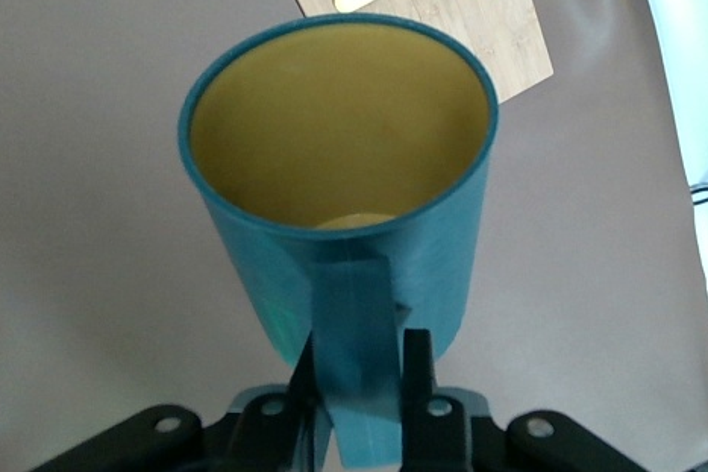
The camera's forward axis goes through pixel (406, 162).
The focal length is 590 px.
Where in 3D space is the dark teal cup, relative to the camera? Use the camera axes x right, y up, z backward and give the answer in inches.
(-1.0, 0.4, -8.2)
